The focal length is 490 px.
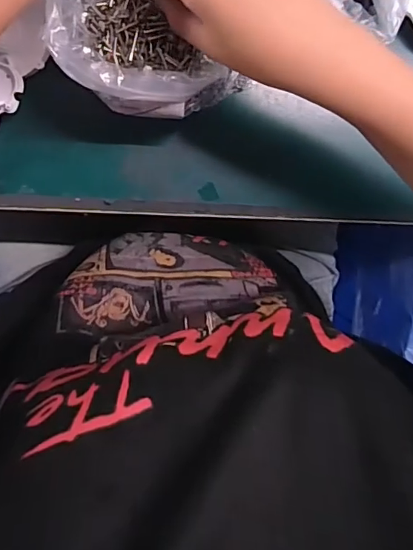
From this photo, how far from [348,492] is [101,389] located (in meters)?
0.114

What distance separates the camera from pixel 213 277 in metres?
0.400

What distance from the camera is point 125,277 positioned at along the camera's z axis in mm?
379

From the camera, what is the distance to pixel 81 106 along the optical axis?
329 mm

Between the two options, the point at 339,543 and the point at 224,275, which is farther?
the point at 224,275

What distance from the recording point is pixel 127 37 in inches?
10.73

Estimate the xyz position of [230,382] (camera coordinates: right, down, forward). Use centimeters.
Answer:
(1.1, 4.8, 25.3)

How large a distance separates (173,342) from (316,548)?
105 mm

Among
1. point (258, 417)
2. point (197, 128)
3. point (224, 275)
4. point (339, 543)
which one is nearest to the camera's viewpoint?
point (339, 543)

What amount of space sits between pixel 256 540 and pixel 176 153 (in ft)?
0.792

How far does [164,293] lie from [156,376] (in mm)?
125

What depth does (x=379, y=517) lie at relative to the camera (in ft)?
0.719

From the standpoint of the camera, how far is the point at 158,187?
14.42 inches

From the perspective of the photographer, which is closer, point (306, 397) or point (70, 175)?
point (306, 397)

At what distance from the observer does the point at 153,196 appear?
1.207 ft

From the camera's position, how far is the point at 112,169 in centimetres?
35.6

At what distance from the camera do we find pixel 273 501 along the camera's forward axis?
0.226 m

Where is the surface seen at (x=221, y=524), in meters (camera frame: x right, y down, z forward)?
(0.006, 0.093, 0.222)

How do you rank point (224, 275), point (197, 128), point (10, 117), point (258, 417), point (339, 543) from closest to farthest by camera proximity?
point (339, 543) < point (258, 417) < point (10, 117) < point (197, 128) < point (224, 275)

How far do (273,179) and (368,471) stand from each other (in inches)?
8.63

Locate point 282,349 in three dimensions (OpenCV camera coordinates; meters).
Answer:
(0.038, 0.034, 0.261)

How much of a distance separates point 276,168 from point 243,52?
0.153 m

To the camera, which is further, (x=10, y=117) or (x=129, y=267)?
(x=129, y=267)
